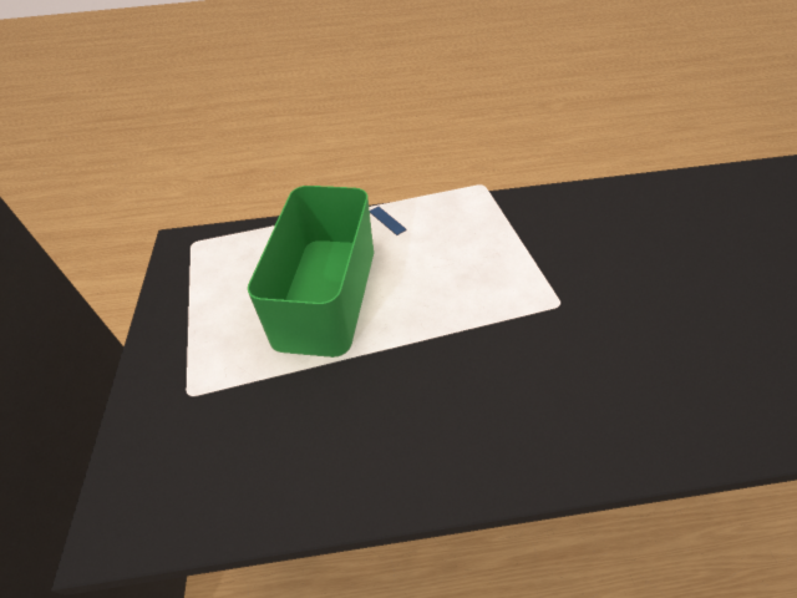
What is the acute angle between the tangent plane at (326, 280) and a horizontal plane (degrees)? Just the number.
0
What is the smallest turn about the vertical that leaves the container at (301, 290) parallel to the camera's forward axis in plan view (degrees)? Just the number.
11
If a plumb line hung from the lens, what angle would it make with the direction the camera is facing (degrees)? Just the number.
41
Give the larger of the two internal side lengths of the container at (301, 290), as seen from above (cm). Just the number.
23
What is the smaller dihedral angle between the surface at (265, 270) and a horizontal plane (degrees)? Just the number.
90
